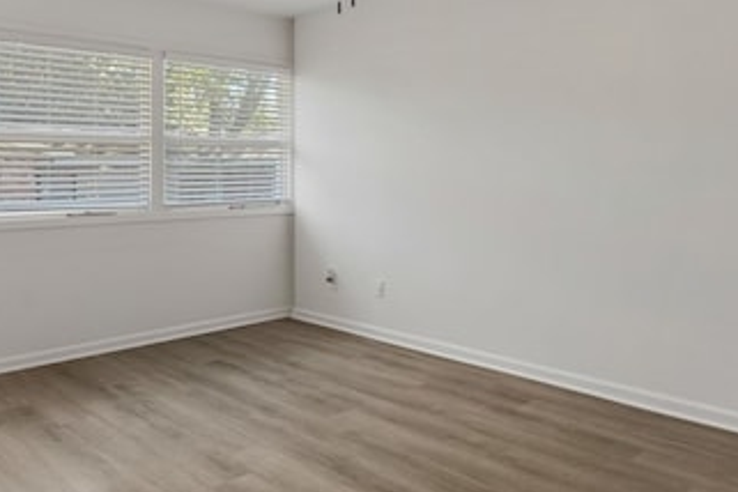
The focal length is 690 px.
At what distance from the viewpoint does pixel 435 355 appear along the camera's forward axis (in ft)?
15.4

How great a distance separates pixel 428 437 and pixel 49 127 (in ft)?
9.89

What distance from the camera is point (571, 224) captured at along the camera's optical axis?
3.95 metres

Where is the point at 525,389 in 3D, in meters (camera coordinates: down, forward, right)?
(0.80, 4.02, 0.88)

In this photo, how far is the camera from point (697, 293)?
350 centimetres

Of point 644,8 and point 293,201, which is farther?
point 293,201

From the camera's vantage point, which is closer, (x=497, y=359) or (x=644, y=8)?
(x=644, y=8)

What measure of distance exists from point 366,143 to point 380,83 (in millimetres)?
448

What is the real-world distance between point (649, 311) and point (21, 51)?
395cm

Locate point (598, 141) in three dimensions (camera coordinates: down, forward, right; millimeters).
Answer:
(-581, 3787, 1254)

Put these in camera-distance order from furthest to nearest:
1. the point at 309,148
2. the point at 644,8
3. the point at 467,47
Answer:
the point at 309,148
the point at 467,47
the point at 644,8

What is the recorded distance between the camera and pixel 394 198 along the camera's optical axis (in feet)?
16.1

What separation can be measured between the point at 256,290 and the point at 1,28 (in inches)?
102

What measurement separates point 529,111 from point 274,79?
7.57ft

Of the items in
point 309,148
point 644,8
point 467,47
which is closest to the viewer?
point 644,8

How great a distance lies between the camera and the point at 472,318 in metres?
4.49

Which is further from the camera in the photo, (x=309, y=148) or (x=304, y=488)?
(x=309, y=148)

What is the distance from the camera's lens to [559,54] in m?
3.90

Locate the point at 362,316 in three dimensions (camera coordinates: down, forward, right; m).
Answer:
(0.51, 5.21, -0.06)

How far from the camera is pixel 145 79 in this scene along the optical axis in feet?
15.6

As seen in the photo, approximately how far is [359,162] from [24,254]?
91.8 inches

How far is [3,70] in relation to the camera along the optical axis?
4.10 meters

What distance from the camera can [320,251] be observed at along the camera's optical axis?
549 cm
